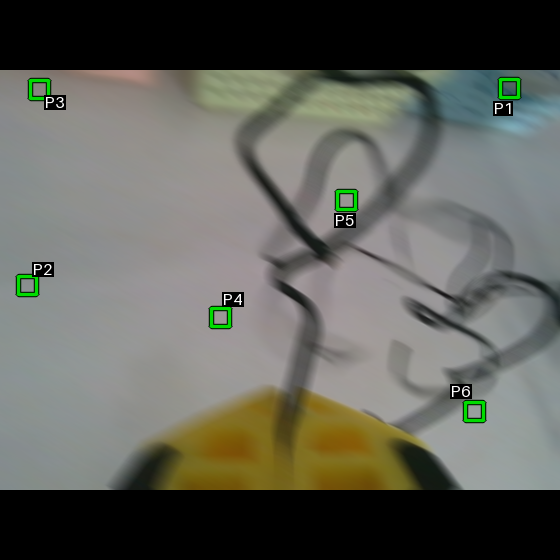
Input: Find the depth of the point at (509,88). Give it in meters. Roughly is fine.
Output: 0.32
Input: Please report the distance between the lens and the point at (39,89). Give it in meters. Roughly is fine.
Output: 0.25
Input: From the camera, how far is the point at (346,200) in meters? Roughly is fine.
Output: 0.32
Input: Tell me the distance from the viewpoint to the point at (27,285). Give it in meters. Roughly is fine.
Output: 0.22
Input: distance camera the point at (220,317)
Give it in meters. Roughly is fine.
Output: 0.25
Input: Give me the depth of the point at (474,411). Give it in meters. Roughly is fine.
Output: 0.31
